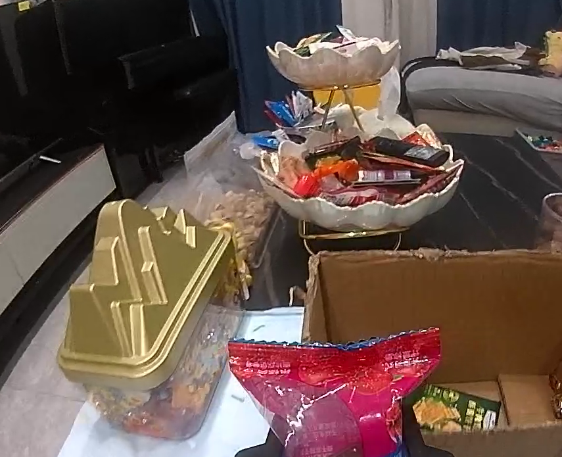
### Of the surface at (478, 323) and the surface at (5, 328), which is a longer way from the camera?
A. the surface at (478, 323)
B. the surface at (5, 328)
B.

### The surface at (325, 271) or the surface at (383, 375), which one's closer?
A. the surface at (383, 375)
B. the surface at (325, 271)
A.

### How far back from the lens is the surface at (454, 421)?
A. 40.0cm
B. 27.6cm
B.

### How far is the surface at (5, 328) from the surface at (176, 71)?
A. 140.2cm
B. 85.4cm
C. 52.0cm
A.

### I want to know how far the surface at (503, 402) is from the camera.
A. 29.1cm
B. 114.1cm
C. 57.7cm
A.

### Tell me how far into the scene the surface at (176, 71) sits, measured from the camera.
A. 115.4cm
B. 310.4cm
C. 189.2cm
C.

### Judging from the image, how far is the surface at (325, 271) from the surface at (454, 421)?
A. 8.4cm
B. 16.2cm
C. 31.4cm
D. 4.3cm
B.

